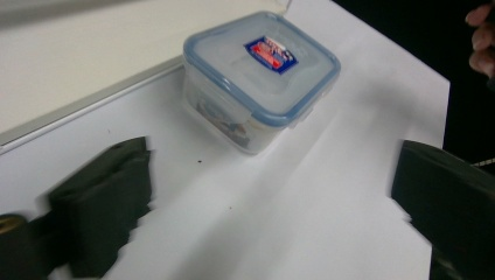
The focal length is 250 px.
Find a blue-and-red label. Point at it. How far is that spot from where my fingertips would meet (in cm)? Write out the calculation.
Where the fingertips would meet: pixel (270, 154), depth ≈ 11.2 cm
Blue-and-red label: pixel (269, 51), depth ≈ 19.0 cm
Ahead = object depth − fingertip depth = 19.0 − 11.2 = 7.8 cm
Right of the fingertips ≈ 0.6 cm
Down from the fingertips ≈ -7.3 cm
Total distance = √(ahead² + right² + down²) = √(7.8² + 0.6² + (-7.3)²) = 10.7 cm
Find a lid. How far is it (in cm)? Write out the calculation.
Position in the image: (272, 67)
Edges: (222, 26), (312, 101)
Span in pixels = √((312 − 222)² + (101 − 26)²) = 117 px
Real span ≈ 8.9 cm
Distance from the camera = focal length × real span / span in pixels = 250 × 8.9 / 117 = 19.0 cm
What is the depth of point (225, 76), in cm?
16.0
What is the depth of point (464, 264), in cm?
6.1
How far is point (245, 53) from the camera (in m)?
0.181
